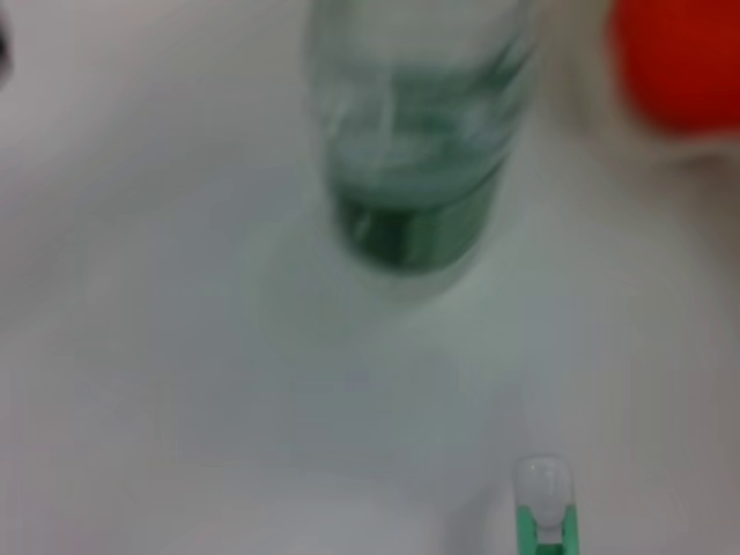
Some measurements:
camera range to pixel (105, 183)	289 mm
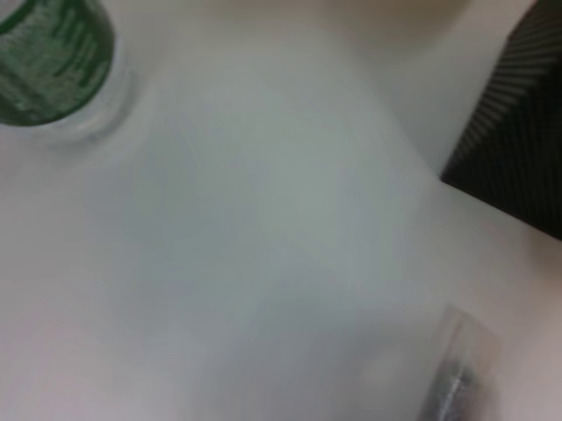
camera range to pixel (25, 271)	203 mm
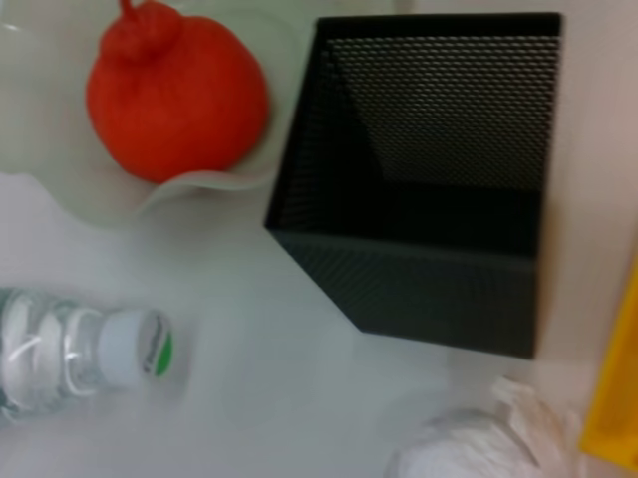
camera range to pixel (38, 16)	329 mm
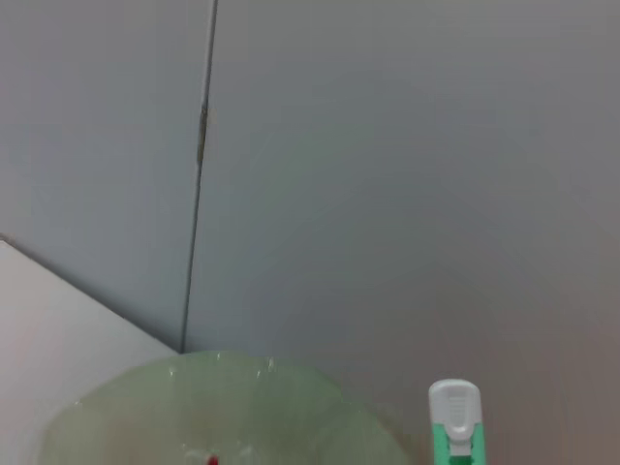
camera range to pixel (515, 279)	325 mm
